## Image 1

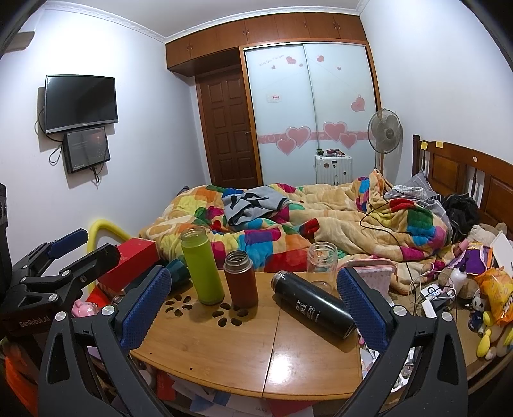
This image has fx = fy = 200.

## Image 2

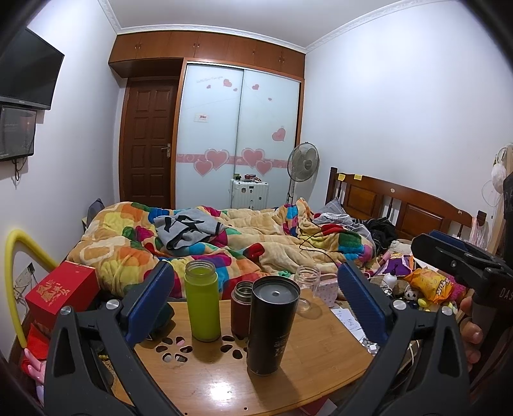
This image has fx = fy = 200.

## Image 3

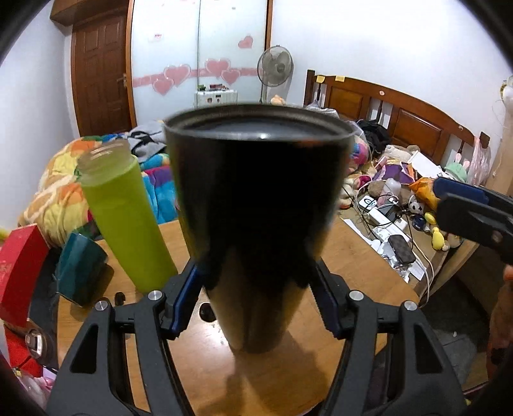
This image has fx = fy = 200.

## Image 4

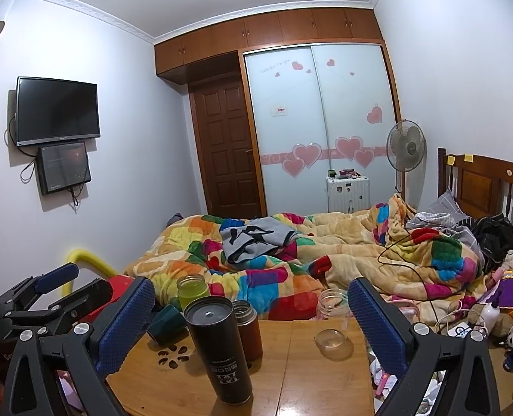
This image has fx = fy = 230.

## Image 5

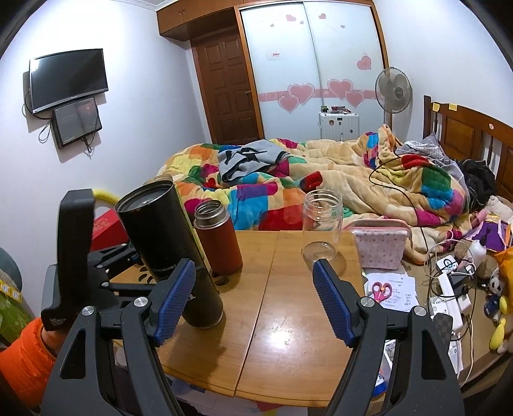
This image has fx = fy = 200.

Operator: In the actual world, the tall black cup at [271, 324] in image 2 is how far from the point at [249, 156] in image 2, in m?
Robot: Approximately 2.251 metres.
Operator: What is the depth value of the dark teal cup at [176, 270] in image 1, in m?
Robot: Approximately 0.471 metres.
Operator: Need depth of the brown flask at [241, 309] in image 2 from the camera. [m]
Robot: Approximately 0.342 metres.
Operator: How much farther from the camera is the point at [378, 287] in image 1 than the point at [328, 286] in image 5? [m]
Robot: 0.421 metres.
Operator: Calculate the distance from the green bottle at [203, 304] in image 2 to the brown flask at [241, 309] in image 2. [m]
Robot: Approximately 0.077 metres.
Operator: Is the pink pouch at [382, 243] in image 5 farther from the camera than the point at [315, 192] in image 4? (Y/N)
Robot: N.
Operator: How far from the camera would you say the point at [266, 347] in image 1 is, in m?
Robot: Approximately 0.301 metres.
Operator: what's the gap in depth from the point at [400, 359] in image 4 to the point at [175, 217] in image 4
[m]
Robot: Approximately 2.149 metres.
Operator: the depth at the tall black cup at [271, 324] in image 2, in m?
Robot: Approximately 0.219 metres.
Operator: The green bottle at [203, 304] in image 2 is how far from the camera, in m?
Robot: Approximately 0.312 metres.
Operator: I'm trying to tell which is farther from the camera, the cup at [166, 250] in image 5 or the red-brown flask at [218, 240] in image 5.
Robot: The red-brown flask.
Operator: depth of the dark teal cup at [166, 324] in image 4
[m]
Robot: Approximately 0.448 metres.
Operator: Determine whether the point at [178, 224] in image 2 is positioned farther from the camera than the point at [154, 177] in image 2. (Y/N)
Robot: N.
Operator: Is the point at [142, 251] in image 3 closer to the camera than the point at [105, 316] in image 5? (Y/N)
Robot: N.
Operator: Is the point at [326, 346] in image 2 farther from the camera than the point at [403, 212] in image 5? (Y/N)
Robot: N.
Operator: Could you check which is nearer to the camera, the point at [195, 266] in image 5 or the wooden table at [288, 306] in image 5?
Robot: The point at [195, 266] in image 5.
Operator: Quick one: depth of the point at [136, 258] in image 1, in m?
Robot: Approximately 0.665 metres.
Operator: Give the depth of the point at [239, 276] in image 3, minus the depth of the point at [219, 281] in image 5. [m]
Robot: -0.268 metres.
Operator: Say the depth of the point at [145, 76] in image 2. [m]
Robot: Approximately 2.046 metres.
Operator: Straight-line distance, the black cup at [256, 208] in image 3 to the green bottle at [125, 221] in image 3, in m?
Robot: Approximately 0.151 metres.
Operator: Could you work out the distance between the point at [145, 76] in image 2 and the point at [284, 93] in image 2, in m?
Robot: Approximately 2.017 metres.
